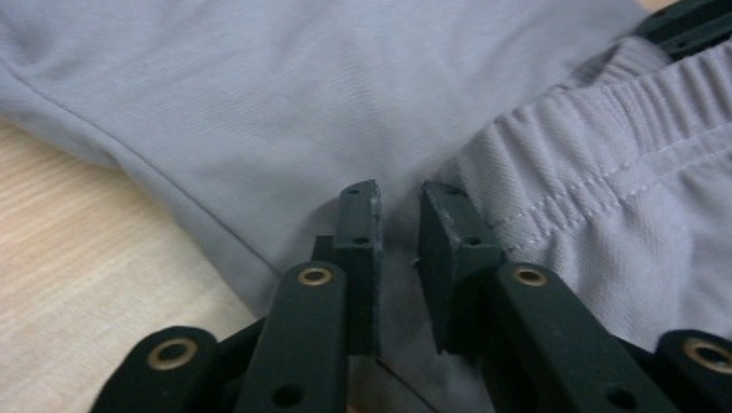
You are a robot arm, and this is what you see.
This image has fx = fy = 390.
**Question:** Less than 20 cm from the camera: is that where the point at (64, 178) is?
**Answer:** Yes.

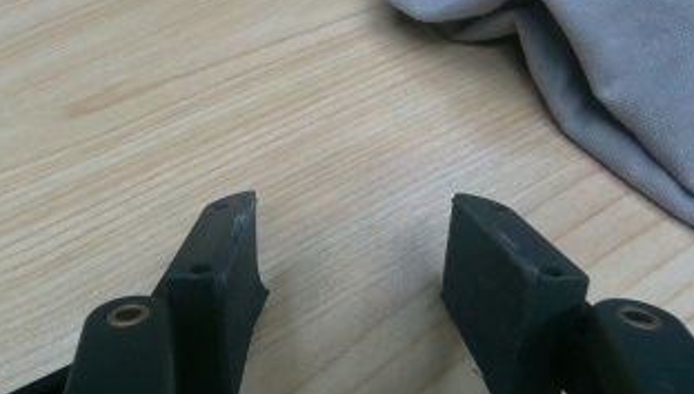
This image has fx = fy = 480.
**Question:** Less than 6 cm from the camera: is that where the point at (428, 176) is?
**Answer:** No.

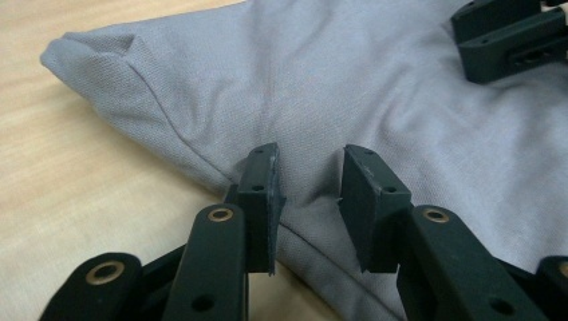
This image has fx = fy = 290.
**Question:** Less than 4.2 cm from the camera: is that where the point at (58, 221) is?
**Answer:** No.

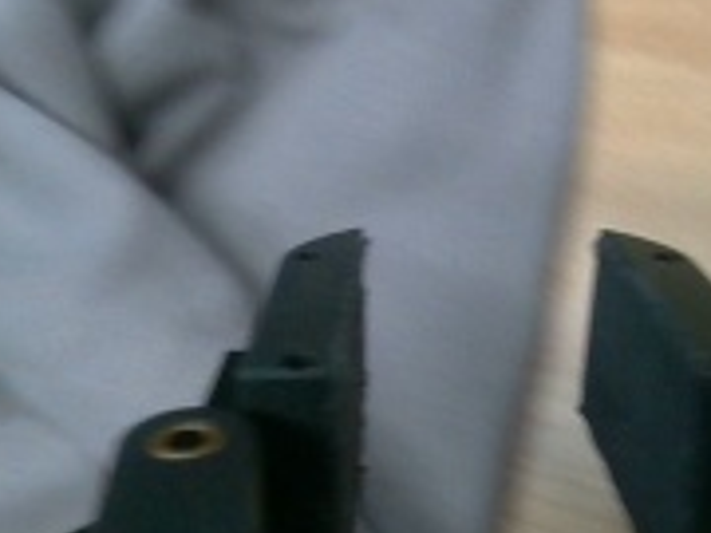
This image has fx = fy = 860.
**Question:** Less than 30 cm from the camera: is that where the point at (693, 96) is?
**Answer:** Yes.

